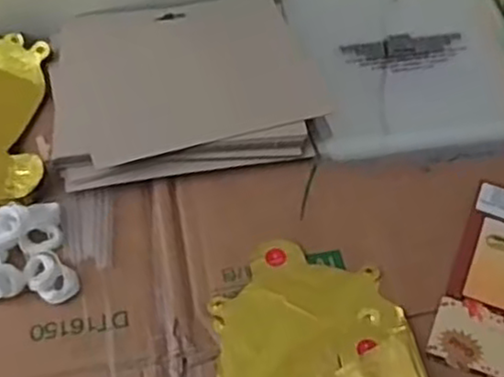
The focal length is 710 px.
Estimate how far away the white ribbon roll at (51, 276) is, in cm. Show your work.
Edge pixels: (25, 279), (79, 279)
Actual size ≈ 3.7 cm
Apparent size = 79 - 25 = 54 px
Depth = focal length × actual size / apparent size = 710 × 3.7 / 54 = 48.6 cm
